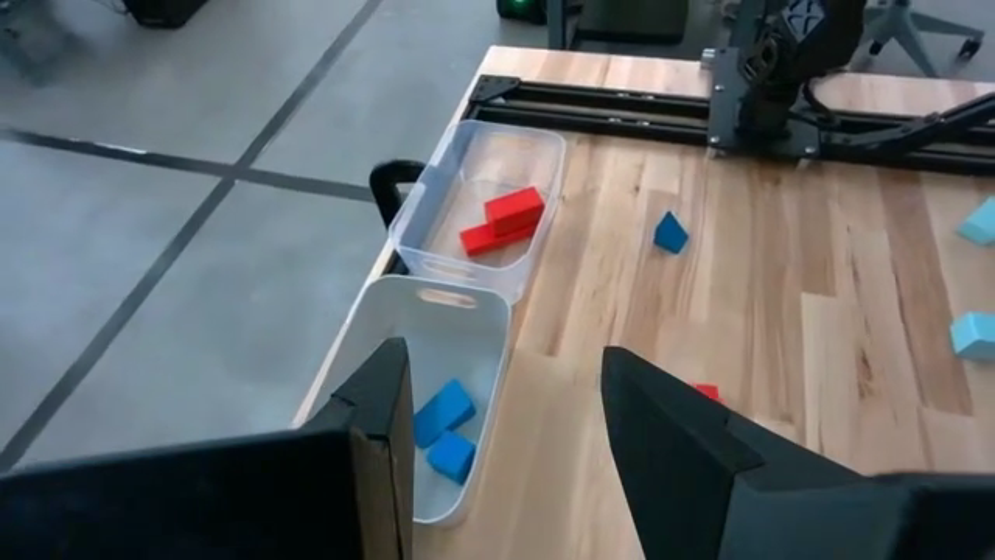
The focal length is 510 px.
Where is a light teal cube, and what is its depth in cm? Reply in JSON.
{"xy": [972, 329], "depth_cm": 44.3}
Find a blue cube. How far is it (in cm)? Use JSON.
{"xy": [451, 453], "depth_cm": 41.8}
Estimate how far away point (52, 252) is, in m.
1.860
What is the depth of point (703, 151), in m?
0.637
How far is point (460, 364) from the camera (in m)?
0.494
